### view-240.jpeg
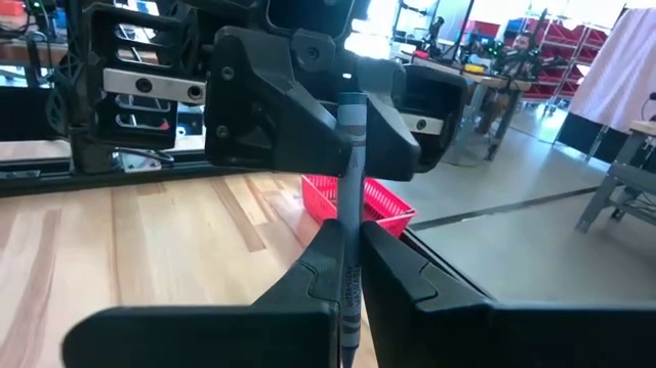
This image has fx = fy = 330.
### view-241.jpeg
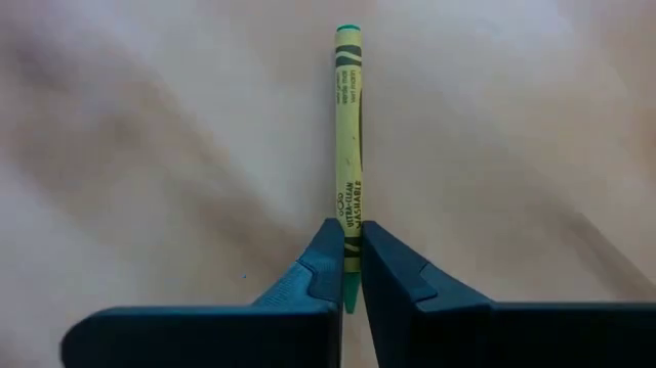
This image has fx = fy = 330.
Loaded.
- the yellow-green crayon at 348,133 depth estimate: 0.104 meters.
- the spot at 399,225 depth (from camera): 0.118 meters.
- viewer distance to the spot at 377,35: 0.118 meters.
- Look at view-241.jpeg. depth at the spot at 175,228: 0.119 meters.
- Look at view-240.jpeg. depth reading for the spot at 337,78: 0.172 meters.
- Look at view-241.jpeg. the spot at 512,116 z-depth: 0.117 meters.
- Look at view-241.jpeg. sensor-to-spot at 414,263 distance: 0.075 meters.
